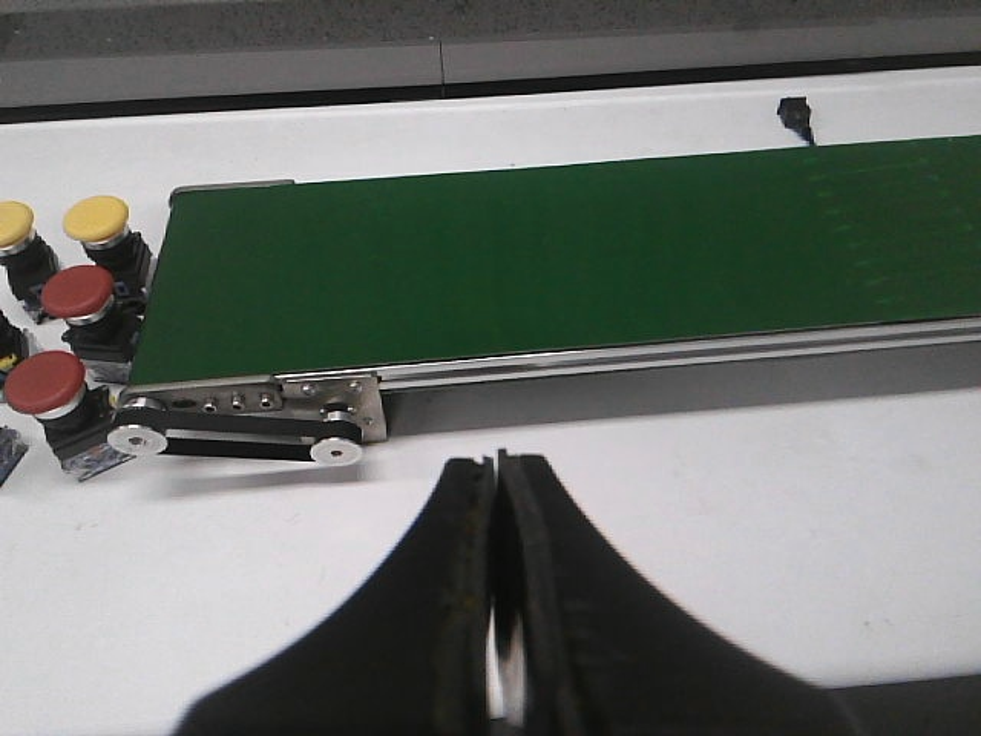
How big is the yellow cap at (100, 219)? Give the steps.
Physical span: about 3.7 cm
Edges: (65, 219), (127, 219)
Span in pixels = 127 - 65 = 62 px
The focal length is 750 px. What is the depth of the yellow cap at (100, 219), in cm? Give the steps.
Distance from the camera = focal length * physical span / span in pixels = 750 * 3.7 / 62 = 44.8 cm
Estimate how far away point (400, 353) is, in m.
0.40
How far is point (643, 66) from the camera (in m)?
0.65
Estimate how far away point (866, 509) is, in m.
0.41
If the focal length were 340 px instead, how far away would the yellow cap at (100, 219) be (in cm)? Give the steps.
Distance from the camera = focal length * physical span / span in pixels = 340 * 3.7 / 62 = 20.3 cm
